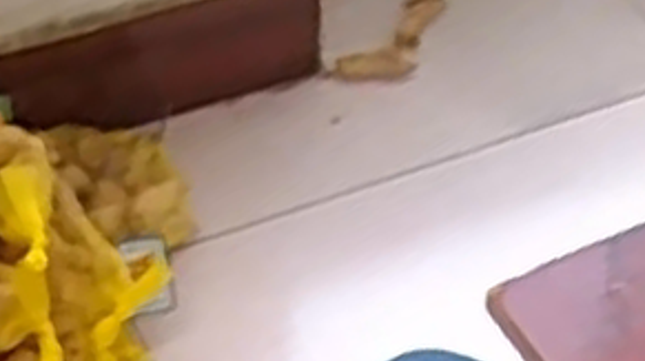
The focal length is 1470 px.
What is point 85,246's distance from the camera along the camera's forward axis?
1057 mm

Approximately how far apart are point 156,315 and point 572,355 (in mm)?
619

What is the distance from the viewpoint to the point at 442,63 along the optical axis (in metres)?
1.39

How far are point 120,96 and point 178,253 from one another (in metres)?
0.16

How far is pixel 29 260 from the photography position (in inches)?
38.83

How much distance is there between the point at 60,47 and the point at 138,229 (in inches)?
6.53

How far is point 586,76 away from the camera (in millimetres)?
1393

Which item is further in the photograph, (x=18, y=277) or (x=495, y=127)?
(x=495, y=127)

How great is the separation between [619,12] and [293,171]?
1.367 ft

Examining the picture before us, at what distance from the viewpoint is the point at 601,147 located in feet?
4.35

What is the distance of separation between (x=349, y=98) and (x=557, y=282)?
2.507ft

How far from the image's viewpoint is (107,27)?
122.0 cm

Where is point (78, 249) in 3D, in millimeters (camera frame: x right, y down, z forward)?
(-174, 49, 1053)

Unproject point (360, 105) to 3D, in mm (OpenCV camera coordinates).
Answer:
(34, -69, 1340)

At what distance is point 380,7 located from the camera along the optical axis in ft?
4.60

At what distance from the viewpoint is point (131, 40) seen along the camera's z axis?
1.24 m

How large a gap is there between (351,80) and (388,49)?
4.7 cm

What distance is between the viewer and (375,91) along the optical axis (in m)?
1.35

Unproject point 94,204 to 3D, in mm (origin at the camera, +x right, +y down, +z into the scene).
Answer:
(-179, 19, 1159)
